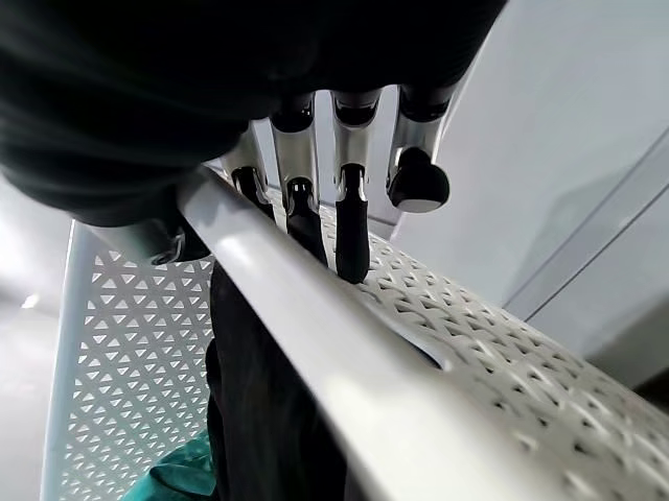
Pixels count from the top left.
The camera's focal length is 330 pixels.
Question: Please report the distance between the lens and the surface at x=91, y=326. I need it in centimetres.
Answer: Around 17.9 cm

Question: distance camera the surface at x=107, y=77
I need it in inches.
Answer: Around 1.8 in

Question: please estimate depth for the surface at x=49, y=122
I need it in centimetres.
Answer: Around 4.8 cm

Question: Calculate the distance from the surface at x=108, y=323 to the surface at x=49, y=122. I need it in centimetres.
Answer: Around 16.5 cm

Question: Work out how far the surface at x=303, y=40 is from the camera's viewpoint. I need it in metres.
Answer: Around 0.051 m

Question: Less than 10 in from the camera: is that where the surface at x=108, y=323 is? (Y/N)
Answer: Y

